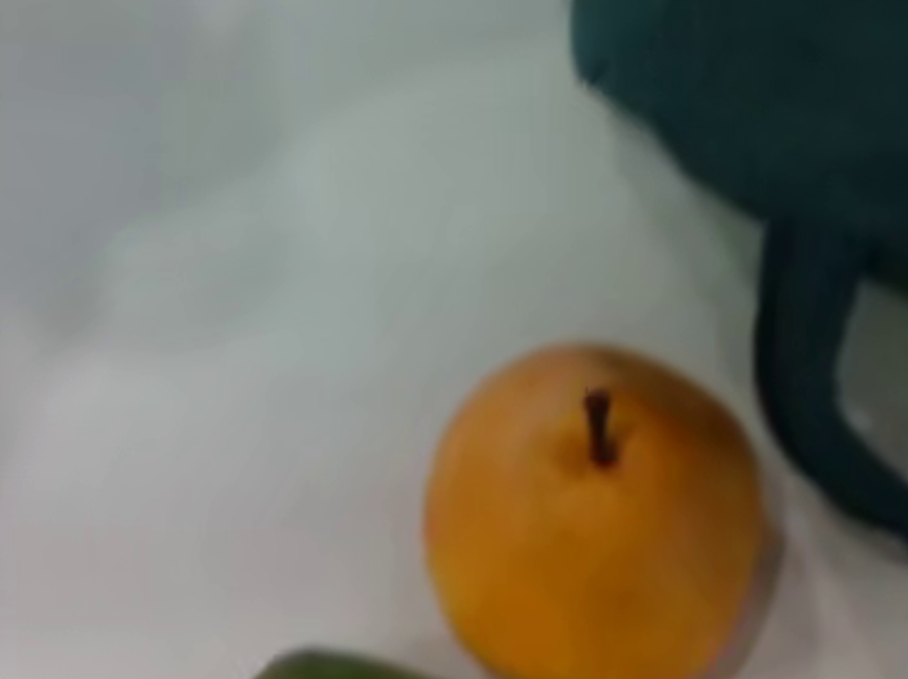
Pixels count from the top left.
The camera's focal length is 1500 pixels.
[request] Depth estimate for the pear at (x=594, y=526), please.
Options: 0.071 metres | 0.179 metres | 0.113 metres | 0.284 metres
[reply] 0.284 metres
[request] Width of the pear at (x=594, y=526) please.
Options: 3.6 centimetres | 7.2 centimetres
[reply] 7.2 centimetres
